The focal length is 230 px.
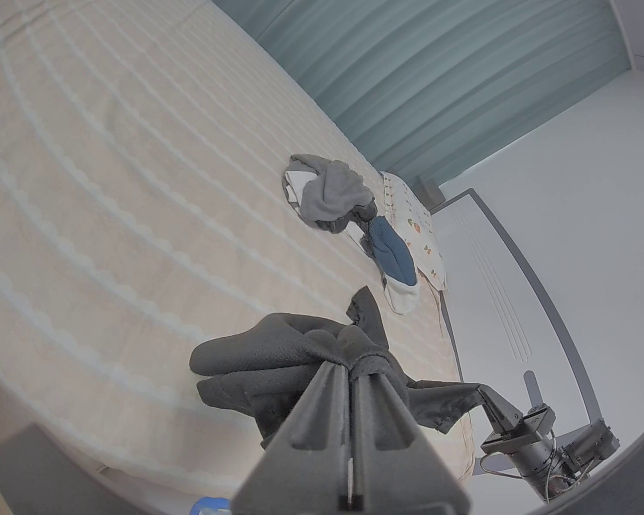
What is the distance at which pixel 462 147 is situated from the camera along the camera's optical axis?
1380mm

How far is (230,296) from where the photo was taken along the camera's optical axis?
0.30 m

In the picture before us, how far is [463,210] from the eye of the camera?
48.18 inches

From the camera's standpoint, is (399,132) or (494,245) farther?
(399,132)

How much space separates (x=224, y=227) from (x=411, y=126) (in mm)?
1531

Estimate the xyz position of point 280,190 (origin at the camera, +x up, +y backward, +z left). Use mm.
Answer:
(149, -491, 94)

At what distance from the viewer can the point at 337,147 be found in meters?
0.96

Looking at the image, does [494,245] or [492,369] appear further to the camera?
[494,245]

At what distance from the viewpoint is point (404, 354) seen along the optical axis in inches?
21.87

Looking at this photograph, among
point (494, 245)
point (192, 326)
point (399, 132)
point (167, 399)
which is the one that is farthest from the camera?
point (399, 132)

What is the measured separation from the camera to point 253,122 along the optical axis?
531 mm

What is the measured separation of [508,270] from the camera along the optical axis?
0.81 meters

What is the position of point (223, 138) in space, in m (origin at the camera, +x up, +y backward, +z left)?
(0.242, -0.421, 0.210)

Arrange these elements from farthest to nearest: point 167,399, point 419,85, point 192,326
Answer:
point 419,85
point 192,326
point 167,399

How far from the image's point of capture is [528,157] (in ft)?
3.43

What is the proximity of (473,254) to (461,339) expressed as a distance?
45.0cm

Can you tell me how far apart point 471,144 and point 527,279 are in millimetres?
1156

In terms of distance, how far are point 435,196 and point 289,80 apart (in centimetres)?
121.0

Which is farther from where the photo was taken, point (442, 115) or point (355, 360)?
point (442, 115)

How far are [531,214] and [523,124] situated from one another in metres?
0.91

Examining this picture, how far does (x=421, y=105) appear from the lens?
1239 millimetres

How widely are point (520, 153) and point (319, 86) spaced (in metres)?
1.46

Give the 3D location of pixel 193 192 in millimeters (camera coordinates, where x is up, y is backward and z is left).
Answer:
(97, -321, 201)
